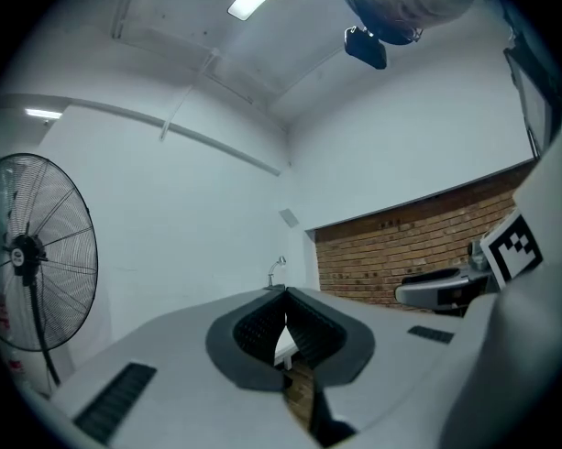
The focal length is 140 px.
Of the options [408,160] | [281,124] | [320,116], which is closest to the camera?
[408,160]

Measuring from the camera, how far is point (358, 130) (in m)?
1.089

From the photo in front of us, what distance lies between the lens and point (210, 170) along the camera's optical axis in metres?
0.993

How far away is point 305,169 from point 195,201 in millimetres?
1186

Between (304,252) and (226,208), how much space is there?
82.2cm

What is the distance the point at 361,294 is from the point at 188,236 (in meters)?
1.406

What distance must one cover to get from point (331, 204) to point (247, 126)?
4.013 feet

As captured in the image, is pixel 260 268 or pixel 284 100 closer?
pixel 260 268

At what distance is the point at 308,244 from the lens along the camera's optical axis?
1.397 metres

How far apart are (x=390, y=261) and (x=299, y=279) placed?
82.1cm

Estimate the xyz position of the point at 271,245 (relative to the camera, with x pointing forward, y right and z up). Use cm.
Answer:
(126.4, -8.5, -19.1)

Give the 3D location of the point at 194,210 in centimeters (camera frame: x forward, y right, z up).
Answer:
(85.5, -58.6, 9.5)

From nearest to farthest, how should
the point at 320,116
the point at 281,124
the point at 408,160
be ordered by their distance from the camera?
the point at 408,160
the point at 320,116
the point at 281,124

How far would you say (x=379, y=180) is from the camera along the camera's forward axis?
0.948 m

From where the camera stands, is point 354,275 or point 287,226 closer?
point 354,275

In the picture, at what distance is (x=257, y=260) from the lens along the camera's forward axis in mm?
1111

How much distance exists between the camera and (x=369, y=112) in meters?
1.010

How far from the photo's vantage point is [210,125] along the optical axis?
98.2 centimetres

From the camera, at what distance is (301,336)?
0.086 metres

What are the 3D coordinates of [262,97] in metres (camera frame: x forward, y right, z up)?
(1.528, -0.274, 1.795)

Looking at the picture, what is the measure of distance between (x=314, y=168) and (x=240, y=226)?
999 millimetres

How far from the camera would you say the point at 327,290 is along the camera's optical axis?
4.133 feet

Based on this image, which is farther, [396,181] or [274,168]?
[274,168]
